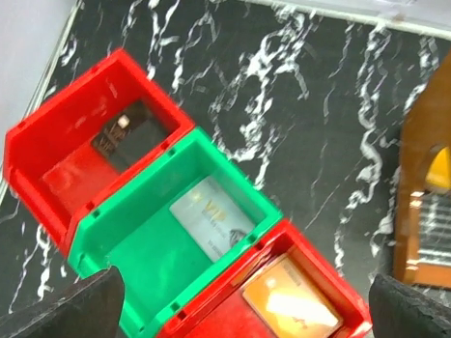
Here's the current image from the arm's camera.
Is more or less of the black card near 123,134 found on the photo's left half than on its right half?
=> more
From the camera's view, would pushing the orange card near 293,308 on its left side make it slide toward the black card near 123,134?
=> no
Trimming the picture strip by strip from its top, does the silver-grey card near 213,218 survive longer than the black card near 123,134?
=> yes
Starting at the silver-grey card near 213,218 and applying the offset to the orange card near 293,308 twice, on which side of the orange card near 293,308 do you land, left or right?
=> right
